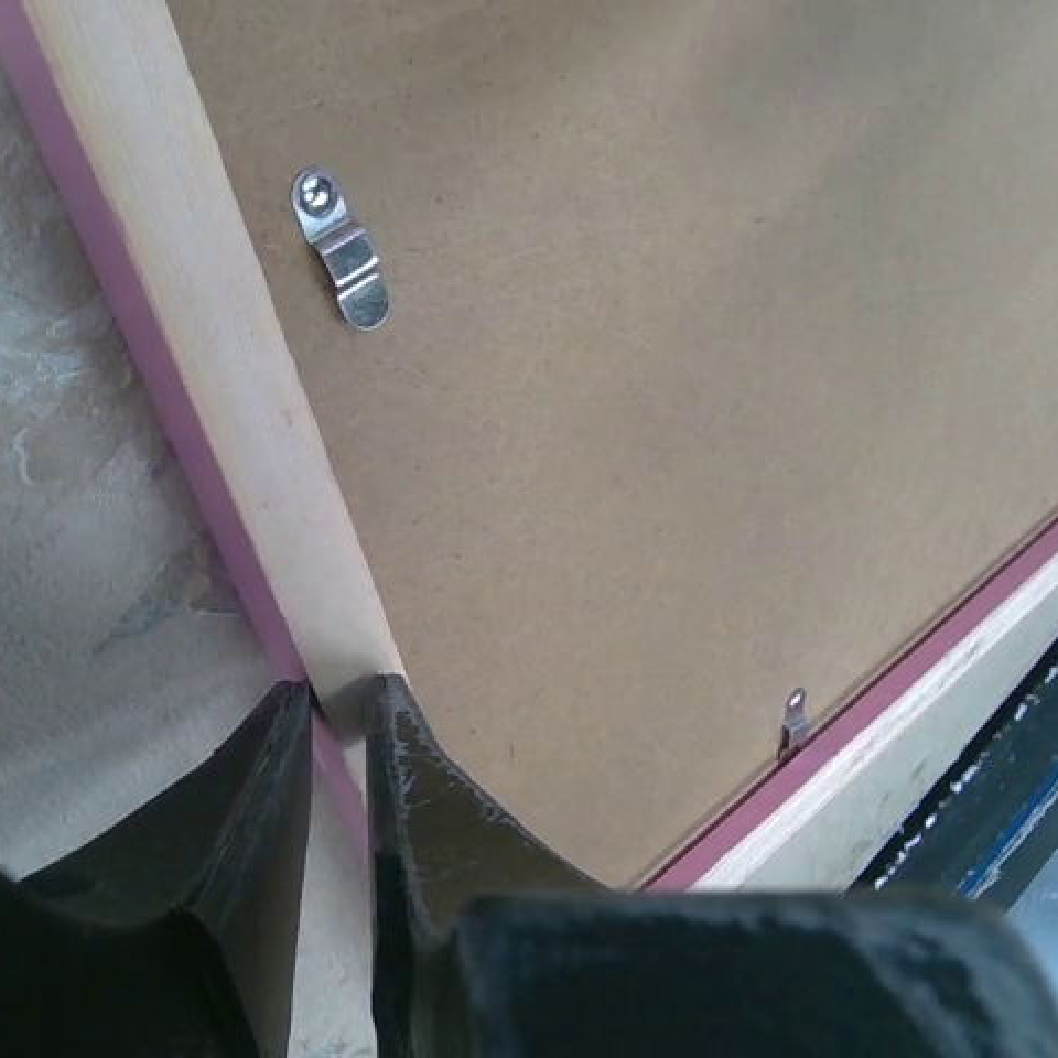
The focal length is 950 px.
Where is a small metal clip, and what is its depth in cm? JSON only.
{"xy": [327, 225], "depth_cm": 14.0}
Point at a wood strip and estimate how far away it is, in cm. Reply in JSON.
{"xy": [904, 706], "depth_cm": 27.1}
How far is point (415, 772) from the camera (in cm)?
10.1
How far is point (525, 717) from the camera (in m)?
0.194
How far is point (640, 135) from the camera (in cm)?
16.5
